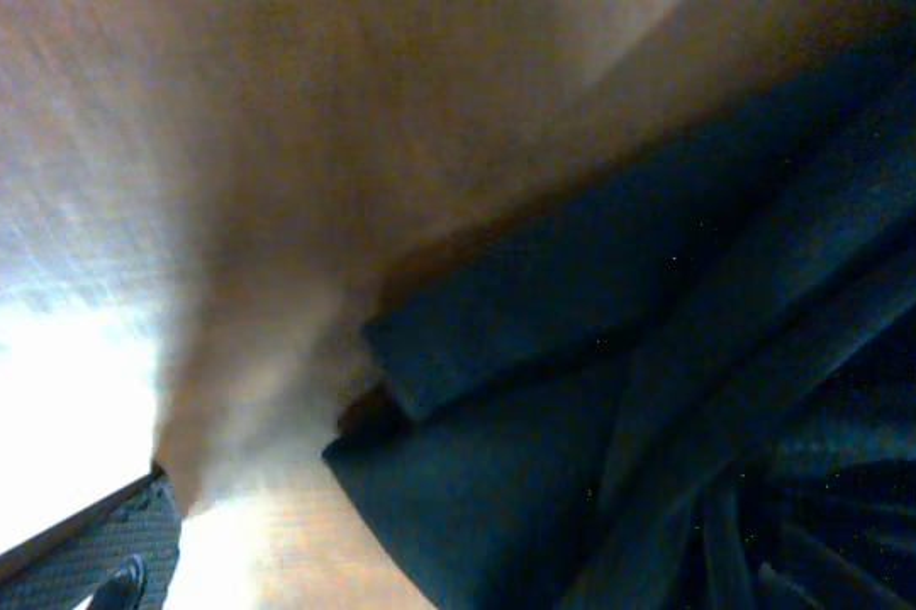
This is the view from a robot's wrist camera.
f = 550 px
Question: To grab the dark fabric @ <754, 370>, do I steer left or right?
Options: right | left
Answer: right

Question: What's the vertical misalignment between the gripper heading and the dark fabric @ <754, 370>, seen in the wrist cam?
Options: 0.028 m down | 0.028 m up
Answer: 0.028 m up

